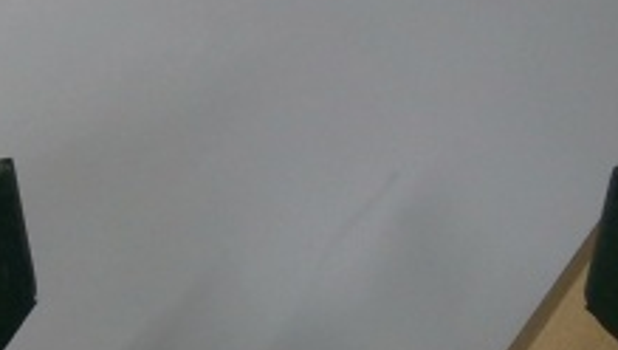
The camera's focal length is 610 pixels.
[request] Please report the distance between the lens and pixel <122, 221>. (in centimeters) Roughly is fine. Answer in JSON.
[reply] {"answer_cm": 14}
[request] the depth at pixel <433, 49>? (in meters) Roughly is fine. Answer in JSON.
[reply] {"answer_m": 0.19}
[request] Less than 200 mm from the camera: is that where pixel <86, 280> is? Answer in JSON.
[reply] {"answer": true}
